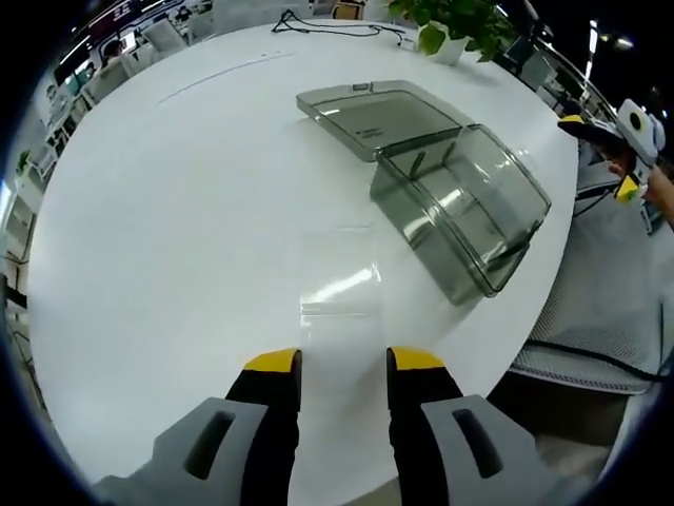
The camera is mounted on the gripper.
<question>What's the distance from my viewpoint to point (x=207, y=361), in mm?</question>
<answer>111 mm.</answer>
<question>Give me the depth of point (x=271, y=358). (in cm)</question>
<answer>9.2 cm.</answer>
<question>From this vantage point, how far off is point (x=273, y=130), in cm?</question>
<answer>19.4 cm.</answer>
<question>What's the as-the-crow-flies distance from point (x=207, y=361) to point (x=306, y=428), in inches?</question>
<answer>3.0 in.</answer>
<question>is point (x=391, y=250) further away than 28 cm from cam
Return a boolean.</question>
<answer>False</answer>
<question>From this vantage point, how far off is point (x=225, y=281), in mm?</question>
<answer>133 mm.</answer>
